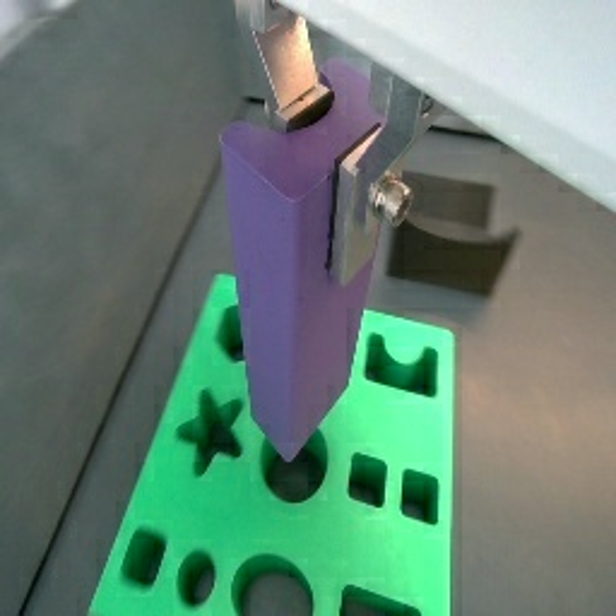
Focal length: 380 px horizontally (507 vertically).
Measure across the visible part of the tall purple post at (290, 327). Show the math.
True span ≈ 15.3 cm
Opposite edges: (284, 458), (300, 131)
Span in the image = √((300 - 284)² + (458 - 131)²) = 327 px
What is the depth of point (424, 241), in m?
0.395
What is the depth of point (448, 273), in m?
0.415
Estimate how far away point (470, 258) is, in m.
0.394
